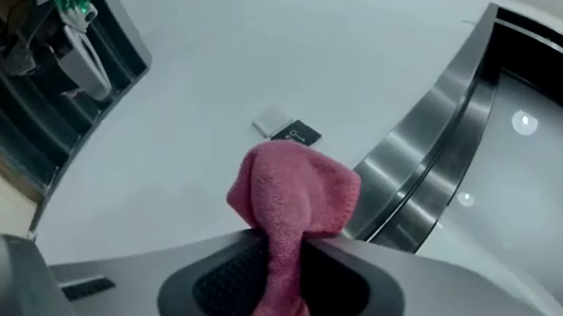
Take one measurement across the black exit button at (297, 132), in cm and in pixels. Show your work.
True size ≈ 8.9 cm
Edges: (283, 129), (321, 137)
Size in pixels = √((321 − 283)² + (137 − 129)²) = 39 px
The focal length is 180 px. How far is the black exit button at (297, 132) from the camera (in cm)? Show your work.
Depth = focal length × true size / size in pixels = 180 × 8.9 / 39 = 41.1 cm
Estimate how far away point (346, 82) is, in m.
0.48
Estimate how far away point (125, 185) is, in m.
0.46
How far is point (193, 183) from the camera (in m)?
0.39
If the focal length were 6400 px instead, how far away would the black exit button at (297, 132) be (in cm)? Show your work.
Depth = focal length × true size / size in pixels = 6400 × 8.9 / 39 = 1460.5 cm
